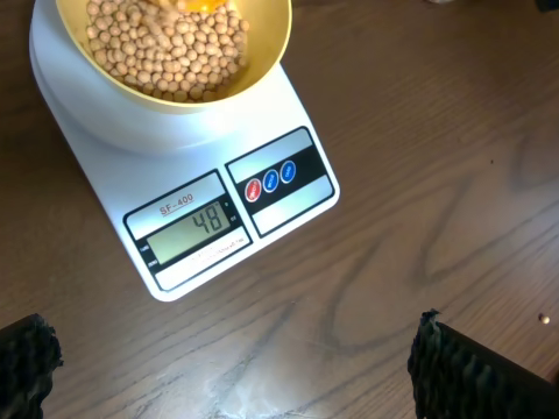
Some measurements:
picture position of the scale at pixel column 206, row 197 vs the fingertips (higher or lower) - higher
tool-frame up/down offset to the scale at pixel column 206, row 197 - 1.1 inches down
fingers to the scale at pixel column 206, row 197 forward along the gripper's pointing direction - 6.0 inches
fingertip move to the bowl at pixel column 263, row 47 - 0.6 inches right / 2.4 inches up / 6.6 inches forward
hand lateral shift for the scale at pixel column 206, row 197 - 0.8 inches left
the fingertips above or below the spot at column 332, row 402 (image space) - above
